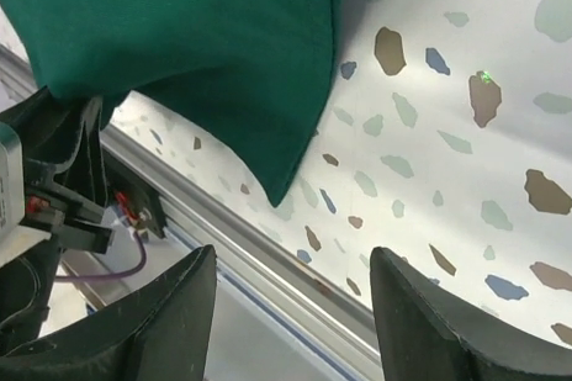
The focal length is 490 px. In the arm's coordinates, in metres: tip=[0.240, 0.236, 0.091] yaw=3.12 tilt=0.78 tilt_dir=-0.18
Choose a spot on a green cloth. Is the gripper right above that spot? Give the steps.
Green cloth: pixel (195, 3)
Spot straight below the gripper: (439, 140)
Gap right in the picture ≈ -0.098 m
Gap up in the picture ≈ 0.038 m
Picture right, in the arm's axes = (cos(yaw), sin(yaw)) = (cos(3.12), sin(3.12)) = (-1.000, 0.022)
Picture up, in the arm's axes = (-sin(yaw), cos(yaw)) = (-0.022, -1.000)
Move = gap right × picture right + gap up × picture up = -0.098 × (-1.000, 0.022) + 0.038 × (-0.022, -1.000) = (0.097, -0.040) m
New position = tip + move = (0.240, 0.236) + (0.097, -0.040) = (0.337, 0.196) m
Length of the move = √(0.097² + (-0.040)²) = 0.105 m
Lined up (within 0.02 m)? 0.105 ≥ 0.02, so no
